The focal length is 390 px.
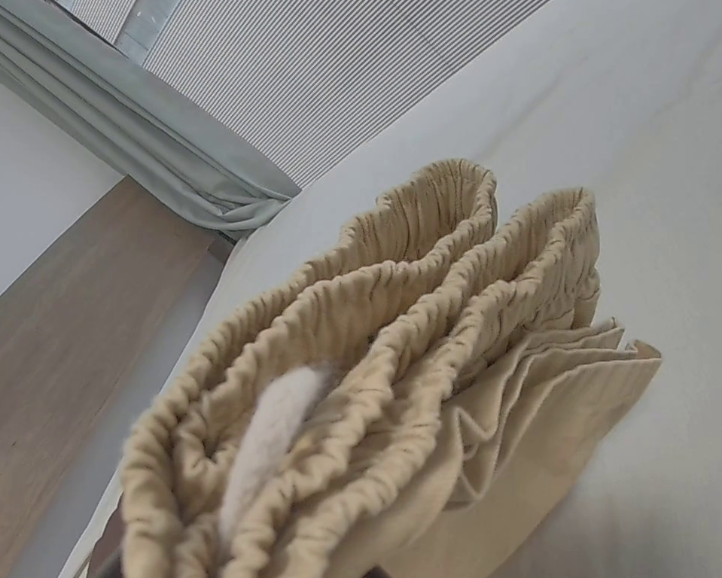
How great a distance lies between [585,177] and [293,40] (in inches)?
37.86

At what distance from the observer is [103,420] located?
0.77 metres

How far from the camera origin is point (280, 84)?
1.10 meters

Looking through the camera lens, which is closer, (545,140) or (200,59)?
(545,140)

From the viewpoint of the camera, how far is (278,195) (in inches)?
49.32

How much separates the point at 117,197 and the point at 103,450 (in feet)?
2.63

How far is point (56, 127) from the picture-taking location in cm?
103.8

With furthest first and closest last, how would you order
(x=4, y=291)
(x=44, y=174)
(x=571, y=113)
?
(x=44, y=174) → (x=4, y=291) → (x=571, y=113)

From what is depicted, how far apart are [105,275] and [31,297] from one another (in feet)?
0.74

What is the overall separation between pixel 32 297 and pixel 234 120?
2.725 ft

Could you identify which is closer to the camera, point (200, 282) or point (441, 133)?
point (441, 133)

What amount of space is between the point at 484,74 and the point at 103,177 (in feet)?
3.86

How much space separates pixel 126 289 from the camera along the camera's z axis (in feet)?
3.18

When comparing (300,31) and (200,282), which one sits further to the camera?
(200,282)

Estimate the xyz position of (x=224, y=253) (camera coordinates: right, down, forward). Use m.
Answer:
(-0.473, -0.128, 1.314)

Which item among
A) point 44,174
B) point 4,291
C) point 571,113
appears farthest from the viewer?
point 44,174

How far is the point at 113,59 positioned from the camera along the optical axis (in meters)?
0.91

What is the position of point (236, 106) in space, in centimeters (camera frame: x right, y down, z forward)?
(-37.1, -59.2, 114.3)

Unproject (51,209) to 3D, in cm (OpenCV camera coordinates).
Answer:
(-90.9, -25.2, 91.2)

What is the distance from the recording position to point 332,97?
3.682 ft

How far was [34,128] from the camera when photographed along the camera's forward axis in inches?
38.28

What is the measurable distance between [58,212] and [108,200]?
16.8 cm

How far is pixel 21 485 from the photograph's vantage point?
0.56 metres
